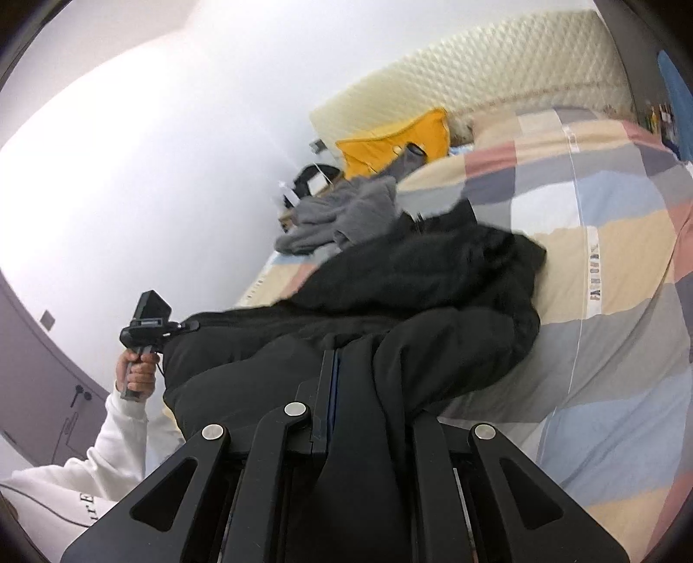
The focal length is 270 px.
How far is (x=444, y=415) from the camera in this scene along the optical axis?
0.314 metres

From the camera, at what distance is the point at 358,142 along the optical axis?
4.111ft

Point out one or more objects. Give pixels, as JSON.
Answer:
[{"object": "checked cover", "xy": [607, 242]}]

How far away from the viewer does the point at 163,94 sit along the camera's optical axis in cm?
110.9

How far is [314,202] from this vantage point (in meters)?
1.139

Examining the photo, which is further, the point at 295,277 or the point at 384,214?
the point at 295,277

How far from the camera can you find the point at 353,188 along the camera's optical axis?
1108 mm

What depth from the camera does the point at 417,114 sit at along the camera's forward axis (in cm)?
106.1

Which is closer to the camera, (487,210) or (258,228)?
(487,210)

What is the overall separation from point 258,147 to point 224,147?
26.9cm

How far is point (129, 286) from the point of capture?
1.140 meters

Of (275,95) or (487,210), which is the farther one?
(275,95)

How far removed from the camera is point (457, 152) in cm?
95.6

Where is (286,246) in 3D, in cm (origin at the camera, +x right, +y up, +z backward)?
(-24.6, 18.2, -111.5)

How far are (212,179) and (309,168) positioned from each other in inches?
28.11

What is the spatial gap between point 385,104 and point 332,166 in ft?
2.307

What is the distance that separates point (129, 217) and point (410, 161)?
151.4cm

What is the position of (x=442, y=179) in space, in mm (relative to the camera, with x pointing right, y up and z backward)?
(333, 369, -802)
